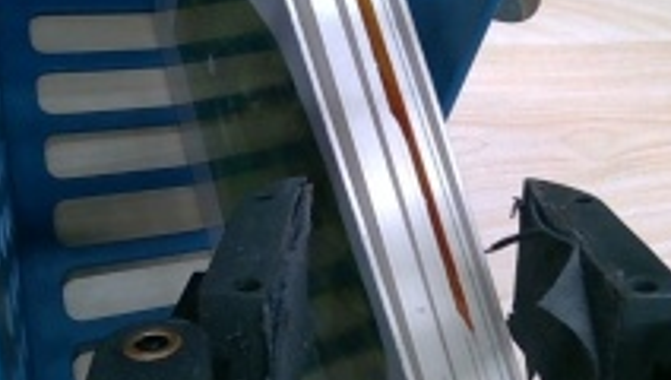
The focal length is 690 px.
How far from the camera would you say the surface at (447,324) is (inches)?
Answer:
3.5 in
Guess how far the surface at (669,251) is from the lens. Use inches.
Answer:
11.6 in
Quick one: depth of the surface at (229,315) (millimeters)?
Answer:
75 mm
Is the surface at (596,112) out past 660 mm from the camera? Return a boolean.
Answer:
false
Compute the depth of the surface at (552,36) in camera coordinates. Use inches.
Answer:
12.7 in
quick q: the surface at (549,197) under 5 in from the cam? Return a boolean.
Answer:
true
